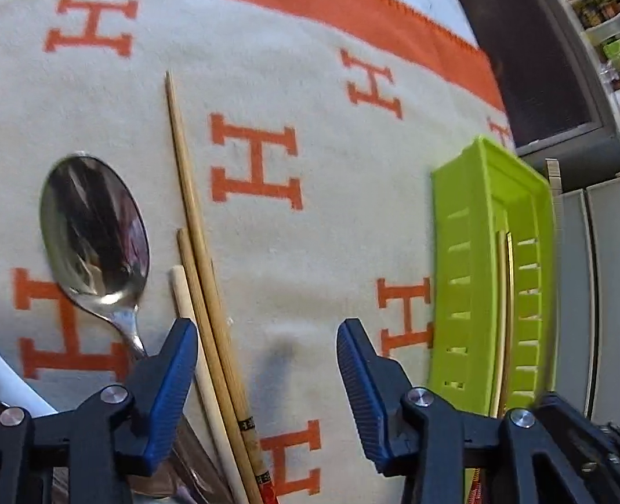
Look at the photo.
depth reading for pixel x=507, y=24 ... 57.3 cm
farther object (pixel x=99, y=206 | pixel x=522, y=155) ... Pixel x=522, y=155
estimated depth of pixel x=315, y=405 ... 16.6 cm
proximity winner pixel x=263, y=354 vs pixel x=411, y=240 ... Pixel x=263, y=354
depth at pixel x=557, y=275 ... 23.6 cm
pixel x=507, y=24 to pixel x=263, y=354 straight line ... 82.0 cm
